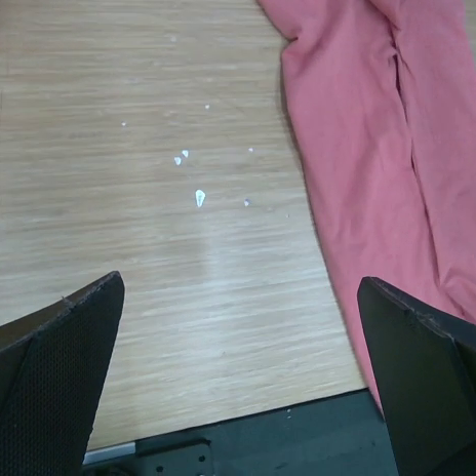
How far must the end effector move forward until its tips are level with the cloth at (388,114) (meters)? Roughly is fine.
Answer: 0.29 meters
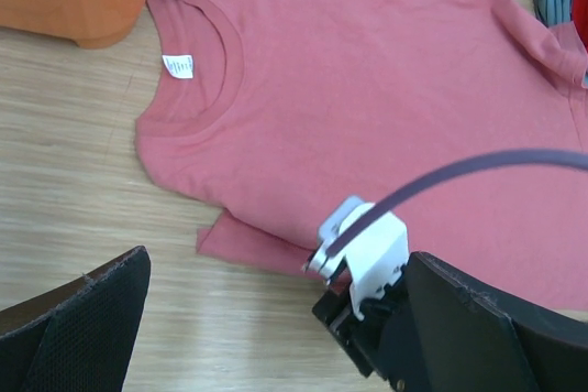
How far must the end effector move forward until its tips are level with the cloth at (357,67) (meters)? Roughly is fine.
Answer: 0.39 meters
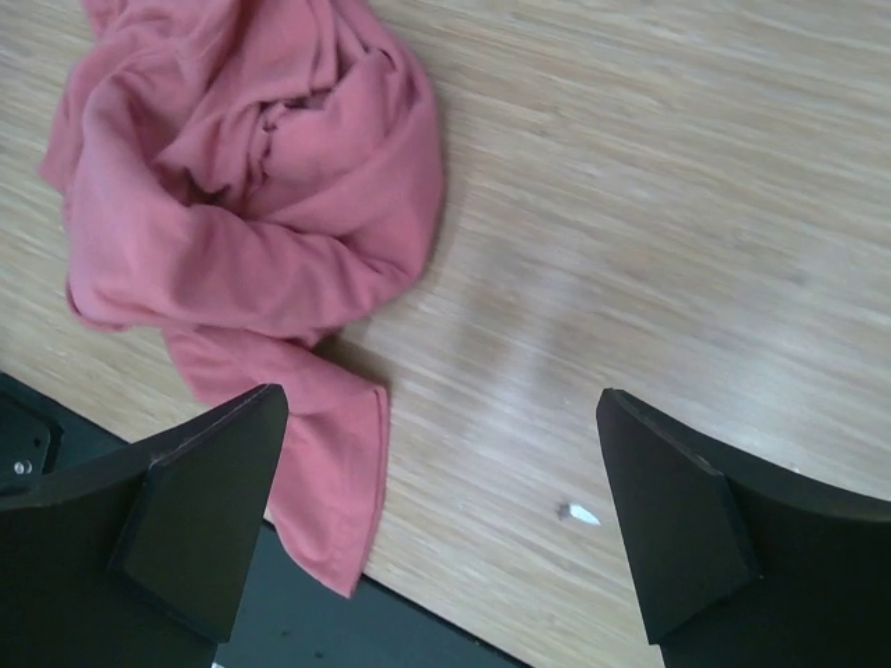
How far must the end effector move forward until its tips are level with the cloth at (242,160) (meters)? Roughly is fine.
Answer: 0.16 meters
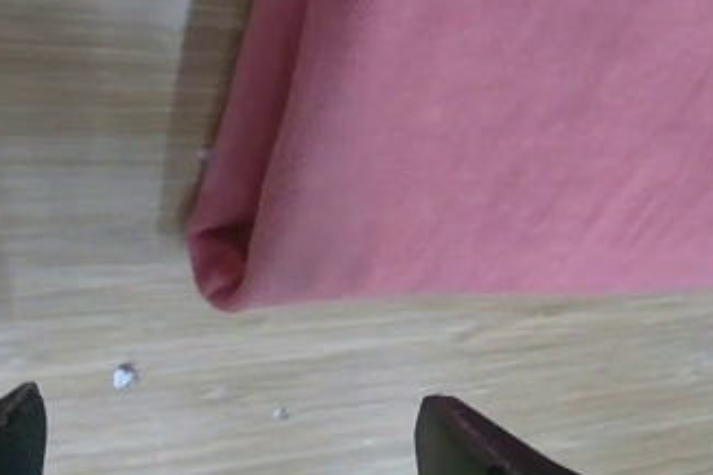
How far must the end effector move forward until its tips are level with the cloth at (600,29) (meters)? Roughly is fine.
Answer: 0.06 meters
